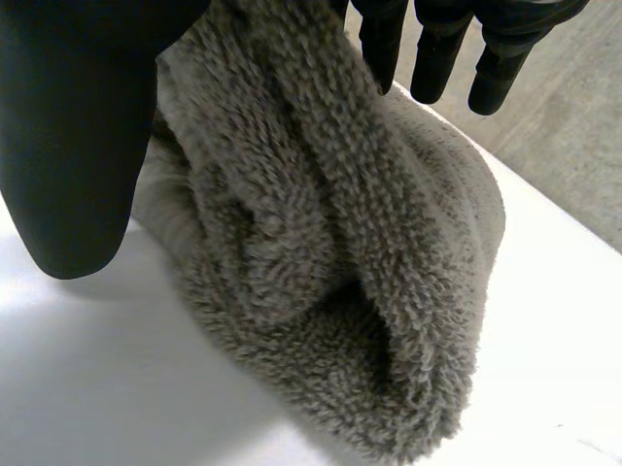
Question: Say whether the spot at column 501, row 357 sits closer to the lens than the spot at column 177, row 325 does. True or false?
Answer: false

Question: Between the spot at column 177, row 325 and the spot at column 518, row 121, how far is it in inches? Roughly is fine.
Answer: 25

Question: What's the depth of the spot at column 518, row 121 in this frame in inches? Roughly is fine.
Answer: 24

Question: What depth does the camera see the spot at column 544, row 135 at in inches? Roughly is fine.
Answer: 23

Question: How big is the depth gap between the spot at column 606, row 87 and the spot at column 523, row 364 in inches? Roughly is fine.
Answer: 12

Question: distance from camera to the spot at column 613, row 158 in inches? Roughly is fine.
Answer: 21

